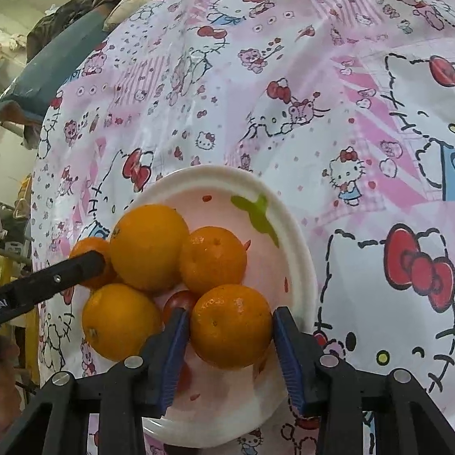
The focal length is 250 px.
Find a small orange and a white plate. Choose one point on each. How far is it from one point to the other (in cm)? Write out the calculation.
Small orange: at (213, 256), depth ≈ 14.3 cm
White plate: at (222, 405), depth ≈ 13.3 cm
Difference in the image plane ≈ 9.2 cm
Depth difference = 14.3 - 13.3 = 1.0 cm
Distance = √(difference in the image plane² + depth difference²) = √(9.2² + 1.0²) = 9.3 cm
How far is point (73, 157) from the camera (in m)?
0.308
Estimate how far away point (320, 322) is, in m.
0.120
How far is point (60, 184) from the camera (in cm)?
29.9
